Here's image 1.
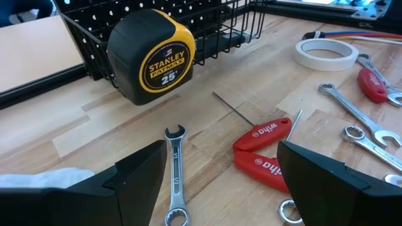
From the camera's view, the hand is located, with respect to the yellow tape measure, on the right.
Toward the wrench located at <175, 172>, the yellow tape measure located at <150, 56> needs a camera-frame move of 2 centimeters right, 11 centimeters down and 3 centimeters forward.
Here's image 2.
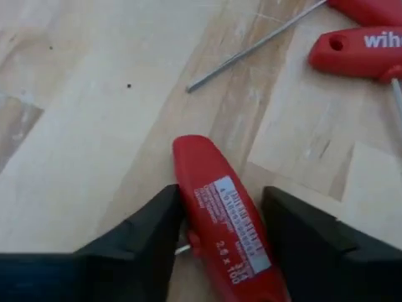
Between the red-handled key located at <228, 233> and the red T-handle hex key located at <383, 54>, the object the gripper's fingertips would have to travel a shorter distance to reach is the red-handled key.
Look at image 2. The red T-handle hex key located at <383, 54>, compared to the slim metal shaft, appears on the right side in the image.
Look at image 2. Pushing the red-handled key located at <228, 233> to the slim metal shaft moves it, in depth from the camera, farther
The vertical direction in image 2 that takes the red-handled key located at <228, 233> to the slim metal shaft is up.
